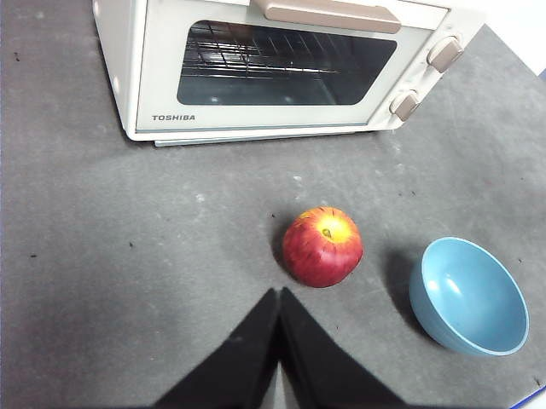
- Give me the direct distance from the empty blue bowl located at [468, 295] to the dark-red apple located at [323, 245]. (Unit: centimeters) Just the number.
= 20.0
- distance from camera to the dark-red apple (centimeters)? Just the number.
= 33.9
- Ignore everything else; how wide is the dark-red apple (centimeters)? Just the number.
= 7.7
